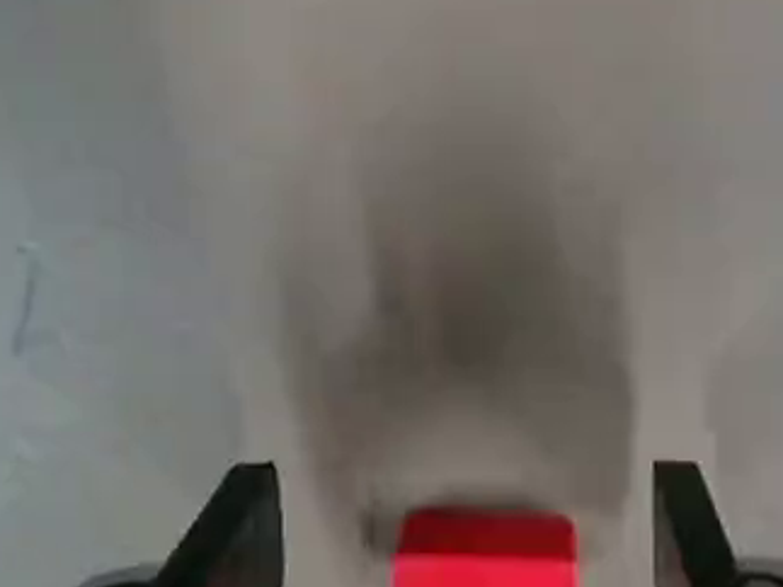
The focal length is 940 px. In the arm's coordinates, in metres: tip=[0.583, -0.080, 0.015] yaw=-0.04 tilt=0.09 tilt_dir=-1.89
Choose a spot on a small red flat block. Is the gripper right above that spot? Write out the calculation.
Small red flat block: at (486, 561)
Spot straight below the gripper: (478, 457)
Error right in the image ≈ 0.002 m
Error up in the image ≈ -0.013 m
Image right, in the arm's axes = (cos(yaw), sin(yaw)) = (cos(-0.04), sin(-0.04)) = (0.999, -0.040)
Image up, in the arm's axes = (-sin(yaw), cos(yaw)) = (0.040, 0.999)
Move = error right × image right + error up × image up = 0.002 × (0.999, -0.040) + (-0.013) × (0.040, 0.999) = (0.001, -0.013) m
New position = tip + move = (0.583, -0.080) + (0.001, -0.013) = (0.584, -0.093) m
Length of the move = √(0.001² + (-0.013)²) = 0.013 m
Lined up (within 0.02 m)? 0.013 < 0.02, so yes
